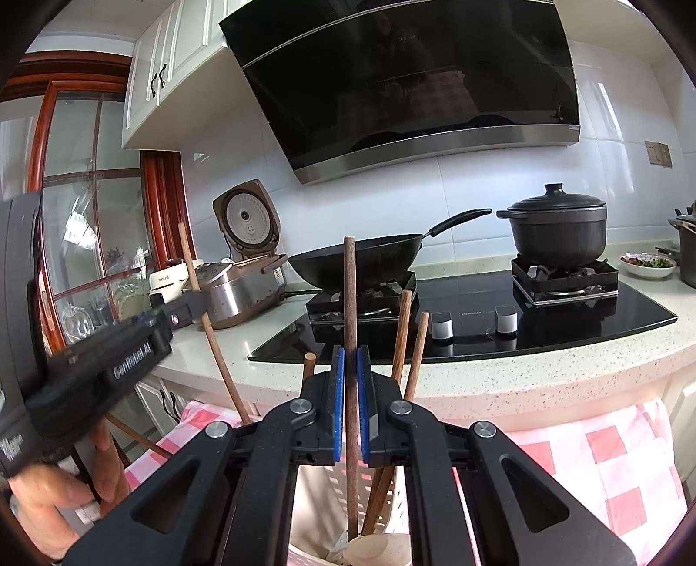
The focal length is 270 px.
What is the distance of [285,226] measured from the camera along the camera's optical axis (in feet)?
3.18

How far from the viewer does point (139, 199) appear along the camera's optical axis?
1006 mm

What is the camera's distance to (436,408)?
0.912ft

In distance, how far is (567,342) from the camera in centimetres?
27.7

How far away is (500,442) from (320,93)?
2.546 feet

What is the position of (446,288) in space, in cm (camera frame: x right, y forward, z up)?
(23.9, 63.7, -0.1)

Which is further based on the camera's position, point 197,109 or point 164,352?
point 197,109

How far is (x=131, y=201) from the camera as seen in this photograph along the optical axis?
0.96 m

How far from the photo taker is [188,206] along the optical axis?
3.737 feet

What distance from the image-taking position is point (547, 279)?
0.39 meters

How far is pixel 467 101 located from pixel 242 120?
0.87 m

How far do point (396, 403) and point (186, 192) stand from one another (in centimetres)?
143.6

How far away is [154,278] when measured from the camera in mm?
784

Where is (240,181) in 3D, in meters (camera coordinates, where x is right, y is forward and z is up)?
(-0.449, 0.984, 0.439)

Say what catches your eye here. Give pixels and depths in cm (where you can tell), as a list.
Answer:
- pink checked cloth (608, 453)
- pale slotted utensil holder (322, 500): 17.1 cm
- thicker brown handle (350, 296): 13.3 cm

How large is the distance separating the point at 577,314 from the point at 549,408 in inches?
8.15

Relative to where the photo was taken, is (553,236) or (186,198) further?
(186,198)

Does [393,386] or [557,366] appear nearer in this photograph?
[393,386]
